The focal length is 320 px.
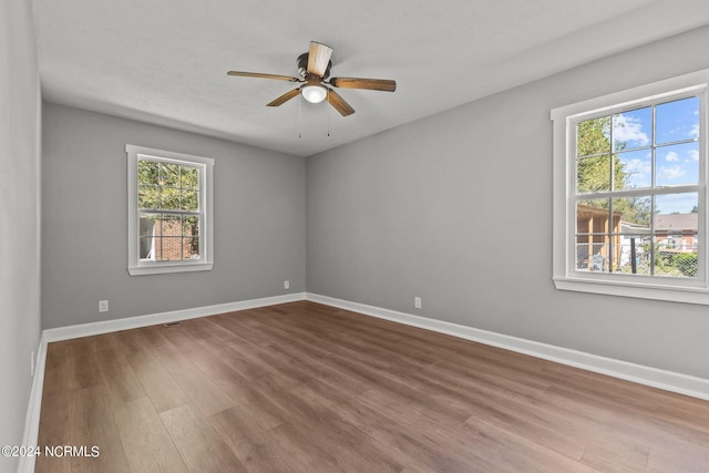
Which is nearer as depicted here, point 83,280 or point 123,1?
point 123,1

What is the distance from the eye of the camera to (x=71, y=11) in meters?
2.12

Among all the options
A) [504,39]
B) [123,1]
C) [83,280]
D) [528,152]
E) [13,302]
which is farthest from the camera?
[83,280]

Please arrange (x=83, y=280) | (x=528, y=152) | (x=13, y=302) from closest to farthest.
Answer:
1. (x=13, y=302)
2. (x=528, y=152)
3. (x=83, y=280)

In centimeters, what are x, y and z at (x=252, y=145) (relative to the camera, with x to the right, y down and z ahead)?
(-165, -147, 511)

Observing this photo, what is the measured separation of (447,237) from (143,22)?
3.37 m

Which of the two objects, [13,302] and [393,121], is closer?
[13,302]

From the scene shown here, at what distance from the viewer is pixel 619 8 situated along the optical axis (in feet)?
6.86

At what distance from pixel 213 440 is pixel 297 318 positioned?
104 inches

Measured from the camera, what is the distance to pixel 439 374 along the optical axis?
262 centimetres

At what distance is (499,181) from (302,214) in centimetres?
352

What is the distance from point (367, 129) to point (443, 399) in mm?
3450

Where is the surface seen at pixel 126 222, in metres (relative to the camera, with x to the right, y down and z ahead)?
(-2.84, -0.18, 3.96)

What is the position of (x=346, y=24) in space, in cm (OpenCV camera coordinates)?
(-6, -151, 225)

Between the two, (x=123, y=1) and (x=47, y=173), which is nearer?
(x=123, y=1)

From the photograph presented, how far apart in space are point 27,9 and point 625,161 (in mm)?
4320

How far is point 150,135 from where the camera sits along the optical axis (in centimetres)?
414

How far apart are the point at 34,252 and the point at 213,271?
2.41m

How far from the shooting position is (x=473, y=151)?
349cm

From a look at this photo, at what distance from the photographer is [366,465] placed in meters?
1.59

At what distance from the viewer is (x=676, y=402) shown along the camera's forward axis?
218cm

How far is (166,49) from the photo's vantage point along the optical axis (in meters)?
2.54

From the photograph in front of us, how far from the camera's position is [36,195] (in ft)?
8.24
